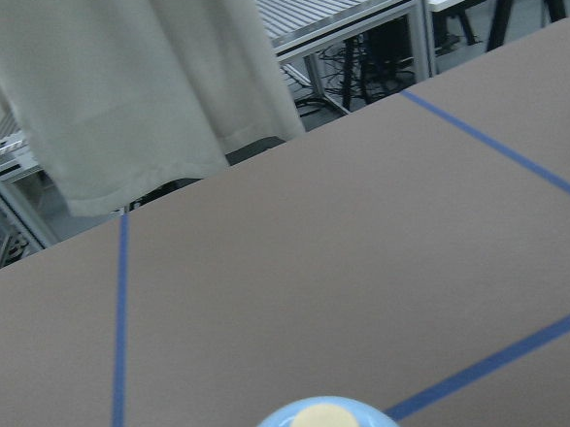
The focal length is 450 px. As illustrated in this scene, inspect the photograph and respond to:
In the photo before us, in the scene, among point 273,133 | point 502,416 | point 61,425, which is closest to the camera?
point 502,416

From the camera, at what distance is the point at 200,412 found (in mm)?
323

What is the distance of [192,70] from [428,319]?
0.90 metres

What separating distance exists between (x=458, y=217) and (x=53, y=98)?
0.94 metres

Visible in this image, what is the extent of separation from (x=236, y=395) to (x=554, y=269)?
0.25 metres

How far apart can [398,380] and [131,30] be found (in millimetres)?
909

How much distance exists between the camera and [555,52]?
56.1 cm

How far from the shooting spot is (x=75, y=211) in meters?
1.14

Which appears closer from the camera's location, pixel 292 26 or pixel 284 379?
pixel 284 379

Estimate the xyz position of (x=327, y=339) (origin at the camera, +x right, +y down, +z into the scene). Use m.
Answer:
(0.032, 0.094, 0.337)

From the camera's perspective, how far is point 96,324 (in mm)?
434

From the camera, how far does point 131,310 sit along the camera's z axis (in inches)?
17.13

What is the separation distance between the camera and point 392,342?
31.8 centimetres

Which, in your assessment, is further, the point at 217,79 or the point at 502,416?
the point at 217,79

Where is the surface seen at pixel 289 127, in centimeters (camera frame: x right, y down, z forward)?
(1.2, -21.4, 112.1)

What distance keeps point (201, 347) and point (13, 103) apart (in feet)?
2.92

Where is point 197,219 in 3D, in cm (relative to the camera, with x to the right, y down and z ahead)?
(-10.0, 0.7, 52.0)

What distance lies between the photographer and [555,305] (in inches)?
11.76

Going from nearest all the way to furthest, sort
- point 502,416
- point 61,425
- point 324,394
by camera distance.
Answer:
point 502,416
point 324,394
point 61,425

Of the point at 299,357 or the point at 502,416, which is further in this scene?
the point at 299,357

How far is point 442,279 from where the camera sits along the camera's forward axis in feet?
1.14

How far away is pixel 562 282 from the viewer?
0.31 metres

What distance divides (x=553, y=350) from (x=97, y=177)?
1065 millimetres
